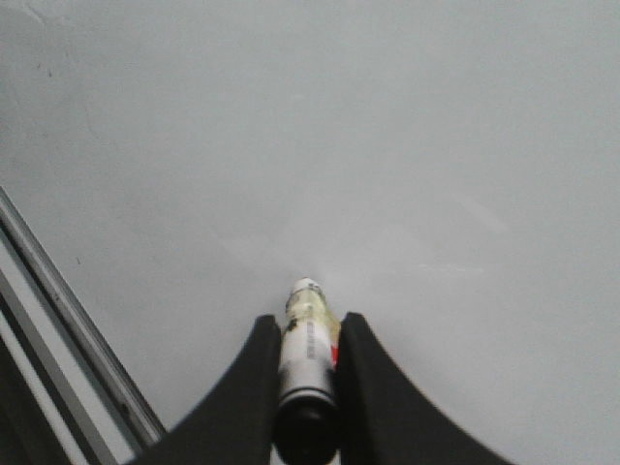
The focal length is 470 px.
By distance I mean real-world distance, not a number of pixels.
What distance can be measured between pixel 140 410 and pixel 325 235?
185 mm

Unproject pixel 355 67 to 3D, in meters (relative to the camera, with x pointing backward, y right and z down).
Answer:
(-0.215, 0.019, -0.070)

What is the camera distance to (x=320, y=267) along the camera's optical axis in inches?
9.12

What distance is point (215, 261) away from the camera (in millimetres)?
270

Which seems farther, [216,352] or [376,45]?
[216,352]

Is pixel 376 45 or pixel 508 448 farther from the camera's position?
pixel 376 45

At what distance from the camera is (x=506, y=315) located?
0.607 ft

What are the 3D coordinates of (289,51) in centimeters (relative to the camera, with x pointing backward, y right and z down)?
(-23.5, -1.2, -8.4)

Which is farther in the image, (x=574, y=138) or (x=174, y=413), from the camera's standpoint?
(x=174, y=413)

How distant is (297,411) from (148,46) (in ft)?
0.880

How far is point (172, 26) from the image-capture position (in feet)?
0.921

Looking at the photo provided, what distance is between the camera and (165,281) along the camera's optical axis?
29.5 centimetres

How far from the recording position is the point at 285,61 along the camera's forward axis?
0.237 metres

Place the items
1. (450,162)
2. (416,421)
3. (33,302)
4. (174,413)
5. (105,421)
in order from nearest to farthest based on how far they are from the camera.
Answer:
(416,421)
(450,162)
(174,413)
(105,421)
(33,302)

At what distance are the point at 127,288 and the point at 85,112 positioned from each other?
4.97 inches

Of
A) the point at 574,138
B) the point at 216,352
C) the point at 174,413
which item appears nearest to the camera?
the point at 574,138

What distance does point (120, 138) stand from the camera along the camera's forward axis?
0.313 meters

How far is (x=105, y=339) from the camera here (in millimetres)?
335

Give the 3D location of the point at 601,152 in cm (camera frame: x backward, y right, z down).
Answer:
(-16.5, 9.9, -2.4)

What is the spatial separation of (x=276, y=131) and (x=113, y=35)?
15.2 cm

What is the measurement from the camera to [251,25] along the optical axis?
0.248 meters

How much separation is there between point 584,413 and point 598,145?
9.5 cm

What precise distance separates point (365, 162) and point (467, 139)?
0.046 metres
